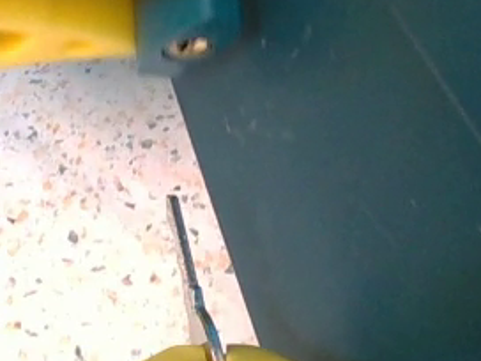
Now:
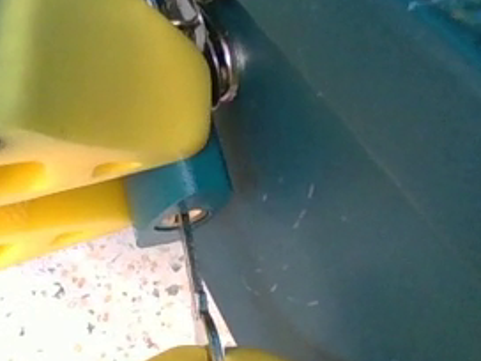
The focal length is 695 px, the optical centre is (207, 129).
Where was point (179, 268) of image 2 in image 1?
[155, 125]
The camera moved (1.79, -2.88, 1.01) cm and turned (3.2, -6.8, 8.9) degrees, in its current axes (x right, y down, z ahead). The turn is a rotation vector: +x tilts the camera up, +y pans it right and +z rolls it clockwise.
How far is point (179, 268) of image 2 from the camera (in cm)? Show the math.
In image 1: (155, 125)
Lens distortion: small
Corrected for the turn = (155, 125) rotated by (-3.2, 6.8, -8.9) degrees = (240, 165)
Shift in y = 165 - 268 = -103 px
Pixels from centre = 165 - 129 = 36 px
Depth = (focal length · move down - pixels from centre · move ahead) / shift = (695 · (-2.88) - 36 · 1.01) / (-103) = (-2001.6 - 36.36) / (-103) = -2037.96 / (-103) = 19.8 cm
